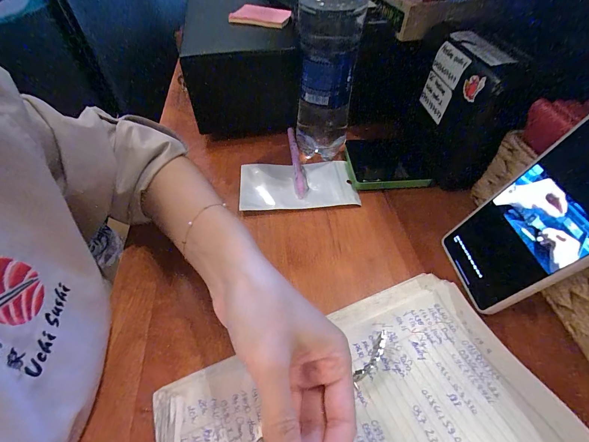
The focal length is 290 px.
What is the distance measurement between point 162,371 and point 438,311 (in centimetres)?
22.5

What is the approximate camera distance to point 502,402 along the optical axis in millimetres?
195

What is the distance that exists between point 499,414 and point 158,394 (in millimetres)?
231

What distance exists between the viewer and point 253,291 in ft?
0.540

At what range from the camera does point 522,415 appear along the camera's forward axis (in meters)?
0.188

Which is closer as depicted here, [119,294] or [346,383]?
[346,383]

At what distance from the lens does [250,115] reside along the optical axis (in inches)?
17.66

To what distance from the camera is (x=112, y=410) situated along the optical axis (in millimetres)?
209

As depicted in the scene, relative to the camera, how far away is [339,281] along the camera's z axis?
10.73 inches

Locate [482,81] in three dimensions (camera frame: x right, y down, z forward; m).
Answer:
(0.170, -0.127, 0.267)

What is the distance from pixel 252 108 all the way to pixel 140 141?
0.679 ft

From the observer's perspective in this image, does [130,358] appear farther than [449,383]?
Yes

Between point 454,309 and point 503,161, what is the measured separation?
0.514 feet

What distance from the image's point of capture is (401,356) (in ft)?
0.734

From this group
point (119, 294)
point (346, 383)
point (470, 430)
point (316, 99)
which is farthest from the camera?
point (316, 99)

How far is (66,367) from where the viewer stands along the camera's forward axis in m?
0.179

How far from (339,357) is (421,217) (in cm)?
21.4

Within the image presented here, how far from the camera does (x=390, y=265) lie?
0.287 metres

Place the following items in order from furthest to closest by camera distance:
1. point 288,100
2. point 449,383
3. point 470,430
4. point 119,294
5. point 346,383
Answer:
point 288,100
point 119,294
point 449,383
point 470,430
point 346,383

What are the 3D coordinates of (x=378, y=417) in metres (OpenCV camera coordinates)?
(0.057, 0.132, 0.198)

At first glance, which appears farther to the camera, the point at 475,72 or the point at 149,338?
the point at 475,72

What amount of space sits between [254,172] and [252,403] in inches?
9.65

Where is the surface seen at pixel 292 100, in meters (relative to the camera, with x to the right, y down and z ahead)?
(-0.002, -0.147, 0.358)
